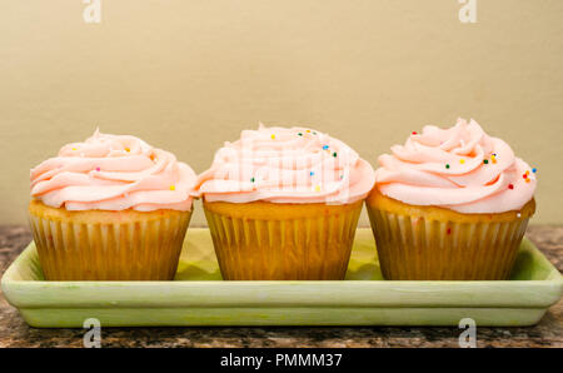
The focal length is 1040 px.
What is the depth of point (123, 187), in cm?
41.9
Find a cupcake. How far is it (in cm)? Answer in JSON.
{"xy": [284, 204], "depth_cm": 41.9}
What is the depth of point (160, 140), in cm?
55.3
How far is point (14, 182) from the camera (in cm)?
56.6
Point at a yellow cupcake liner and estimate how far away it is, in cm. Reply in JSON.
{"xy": [446, 245], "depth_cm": 42.8}
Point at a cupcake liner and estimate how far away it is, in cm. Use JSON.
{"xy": [109, 245], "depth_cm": 42.4}
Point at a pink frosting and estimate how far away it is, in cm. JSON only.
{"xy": [287, 169], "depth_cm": 42.2}
